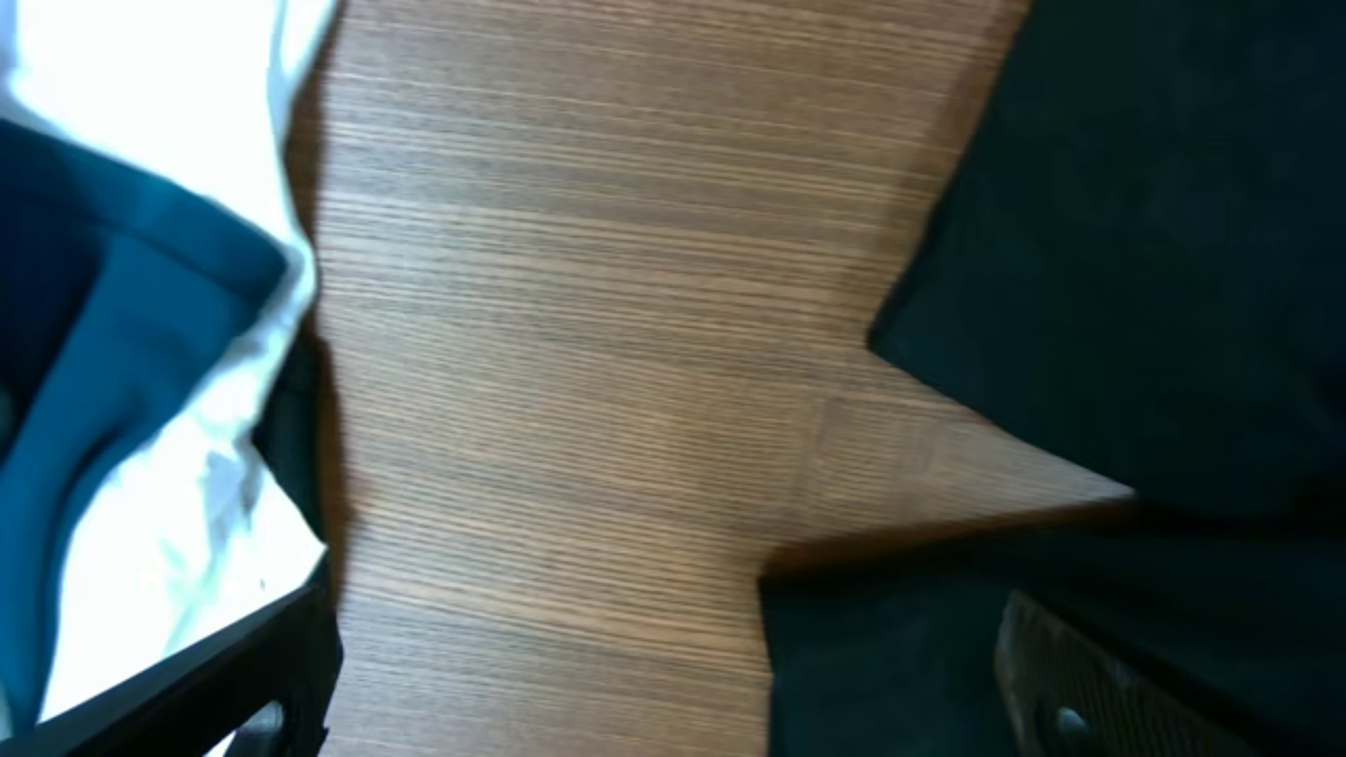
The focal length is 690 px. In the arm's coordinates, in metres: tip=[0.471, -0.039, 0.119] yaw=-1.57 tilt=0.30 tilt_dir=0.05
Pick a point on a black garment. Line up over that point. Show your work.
Black garment: pixel (1115, 308)
Going straight down, the gripper lands at: (677, 424)
Gap right in the picture: about 0.135 m
Gap up in the picture: about 0.040 m
Picture right, in the arm's axes = (cos(yaw), sin(yaw)) = (cos(-1.57), sin(-1.57)) = (0.001, -1.000)
Picture up, in the arm's axes = (-sin(yaw), cos(yaw)) = (1.000, 0.001)
Move = gap right * picture right + gap up * picture up = 0.135 * (0.001, -1.000) + 0.040 * (1.000, 0.001) = (0.040, -0.135) m
Target = tip + move = (0.471, -0.039) + (0.040, -0.135) = (0.511, -0.174) m
Distance to move = sqrt(0.040^2 + (-0.135)^2) = 0.141 m
Already lined up (within 0.02 m)? 0.141 >= 0.02, so no
